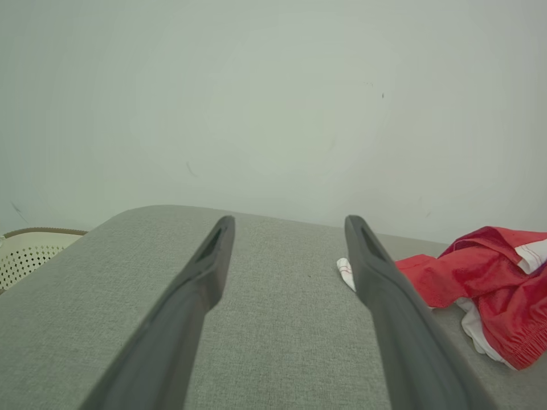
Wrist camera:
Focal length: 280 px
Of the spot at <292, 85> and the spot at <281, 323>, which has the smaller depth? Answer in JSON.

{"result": "spot at <281, 323>"}

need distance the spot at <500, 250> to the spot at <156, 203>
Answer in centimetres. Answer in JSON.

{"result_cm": 63.4}

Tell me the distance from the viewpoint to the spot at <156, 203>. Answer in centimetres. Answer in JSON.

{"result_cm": 65.4}

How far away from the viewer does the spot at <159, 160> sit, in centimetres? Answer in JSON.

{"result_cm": 61.7}

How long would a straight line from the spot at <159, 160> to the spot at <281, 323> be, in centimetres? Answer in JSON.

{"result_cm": 48.8}

